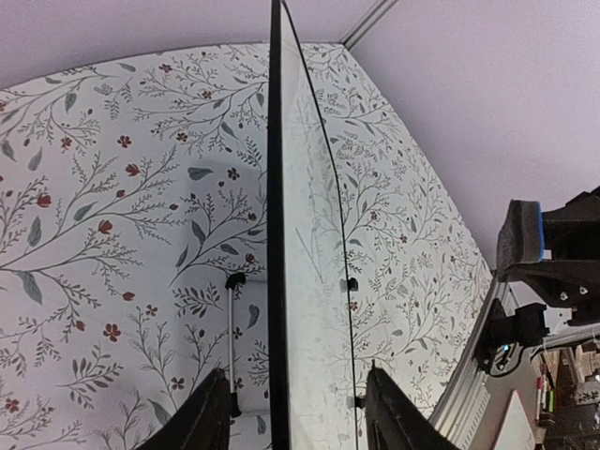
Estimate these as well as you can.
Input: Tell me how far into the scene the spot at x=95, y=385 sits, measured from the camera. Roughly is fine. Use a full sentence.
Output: Measured from the camera, the spot at x=95, y=385 is 9 inches away.
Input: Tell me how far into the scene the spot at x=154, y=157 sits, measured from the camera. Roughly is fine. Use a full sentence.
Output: Measured from the camera, the spot at x=154, y=157 is 14 inches away.
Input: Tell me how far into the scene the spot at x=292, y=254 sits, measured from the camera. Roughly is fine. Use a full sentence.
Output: Measured from the camera, the spot at x=292, y=254 is 5 inches away.
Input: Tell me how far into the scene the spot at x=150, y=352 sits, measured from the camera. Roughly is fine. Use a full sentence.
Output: Measured from the camera, the spot at x=150, y=352 is 10 inches away.
